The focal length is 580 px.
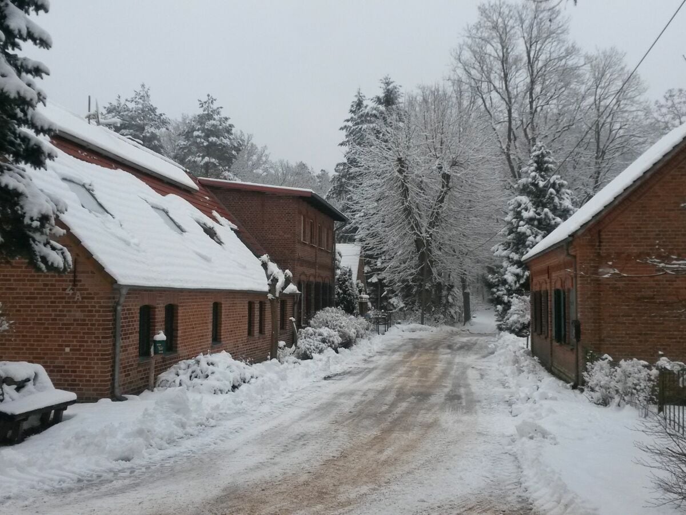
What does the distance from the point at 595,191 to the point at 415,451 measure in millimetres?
36288

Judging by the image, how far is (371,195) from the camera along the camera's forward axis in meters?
40.9

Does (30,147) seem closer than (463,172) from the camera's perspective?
Yes

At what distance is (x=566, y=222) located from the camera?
60.3 feet

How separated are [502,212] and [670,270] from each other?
38430 mm

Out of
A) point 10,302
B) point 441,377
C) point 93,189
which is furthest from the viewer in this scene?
point 441,377

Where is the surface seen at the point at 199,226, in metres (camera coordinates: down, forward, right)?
(-0.98, 18.61, -4.60)

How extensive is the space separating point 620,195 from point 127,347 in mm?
10872

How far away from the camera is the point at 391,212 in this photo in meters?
39.8

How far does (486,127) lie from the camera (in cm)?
4125

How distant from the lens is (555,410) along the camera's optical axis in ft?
35.4

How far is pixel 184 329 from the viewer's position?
46.3ft

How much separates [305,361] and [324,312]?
6708 mm

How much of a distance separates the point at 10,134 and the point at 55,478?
434 cm

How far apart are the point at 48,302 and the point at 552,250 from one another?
39.5 feet

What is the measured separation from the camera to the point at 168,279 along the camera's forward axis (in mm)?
12938

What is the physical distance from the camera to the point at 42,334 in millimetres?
11297

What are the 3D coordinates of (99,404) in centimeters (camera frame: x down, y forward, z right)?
(271, 1075, -451)

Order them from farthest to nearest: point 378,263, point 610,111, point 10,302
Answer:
point 378,263
point 610,111
point 10,302

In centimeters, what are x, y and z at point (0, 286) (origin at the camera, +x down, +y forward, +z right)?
(58, 1135, -668)

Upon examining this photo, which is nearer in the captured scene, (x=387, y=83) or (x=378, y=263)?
(x=378, y=263)

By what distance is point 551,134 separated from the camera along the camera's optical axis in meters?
40.8

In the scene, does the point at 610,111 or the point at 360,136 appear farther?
the point at 360,136
